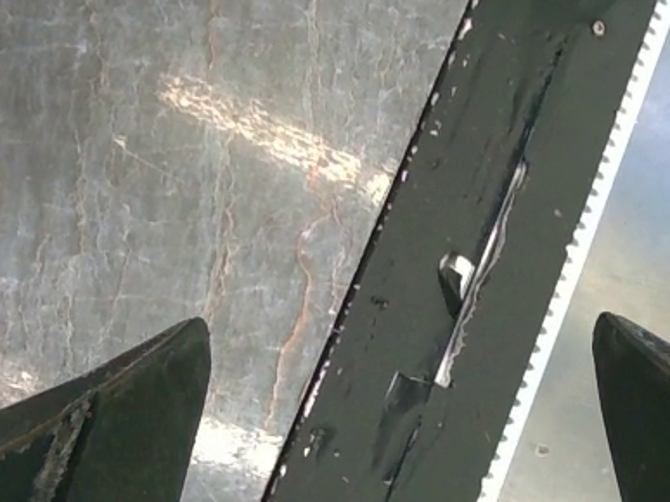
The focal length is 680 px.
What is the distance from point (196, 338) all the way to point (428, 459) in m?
0.247

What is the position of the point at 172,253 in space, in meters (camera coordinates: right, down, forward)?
(-0.072, 0.001, 0.313)

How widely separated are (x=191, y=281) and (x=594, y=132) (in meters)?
0.242

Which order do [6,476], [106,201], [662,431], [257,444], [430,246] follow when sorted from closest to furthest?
1. [6,476]
2. [662,431]
3. [106,201]
4. [257,444]
5. [430,246]

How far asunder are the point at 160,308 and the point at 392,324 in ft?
0.374

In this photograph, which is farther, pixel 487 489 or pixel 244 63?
pixel 487 489

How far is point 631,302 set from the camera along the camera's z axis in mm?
402

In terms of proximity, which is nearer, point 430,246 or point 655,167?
point 430,246

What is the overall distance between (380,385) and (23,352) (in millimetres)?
163

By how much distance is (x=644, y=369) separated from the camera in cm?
11.1

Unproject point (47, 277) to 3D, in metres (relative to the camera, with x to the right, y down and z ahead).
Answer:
(-0.119, 0.011, 0.297)

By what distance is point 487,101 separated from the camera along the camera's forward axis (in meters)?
0.361

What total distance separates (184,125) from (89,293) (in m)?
0.084

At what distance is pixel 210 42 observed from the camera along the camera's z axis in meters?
0.313

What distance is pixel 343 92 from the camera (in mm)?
335

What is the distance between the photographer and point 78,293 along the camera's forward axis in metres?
0.301

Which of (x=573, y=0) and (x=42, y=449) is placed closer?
(x=42, y=449)

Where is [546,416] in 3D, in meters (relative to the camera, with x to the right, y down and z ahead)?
(0.122, 0.096, 0.383)

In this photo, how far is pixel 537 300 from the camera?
0.376 meters

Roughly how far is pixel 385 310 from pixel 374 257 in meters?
0.028

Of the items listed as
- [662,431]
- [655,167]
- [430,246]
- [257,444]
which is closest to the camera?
[662,431]

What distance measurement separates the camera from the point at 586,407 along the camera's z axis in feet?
1.291

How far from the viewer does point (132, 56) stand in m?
0.303
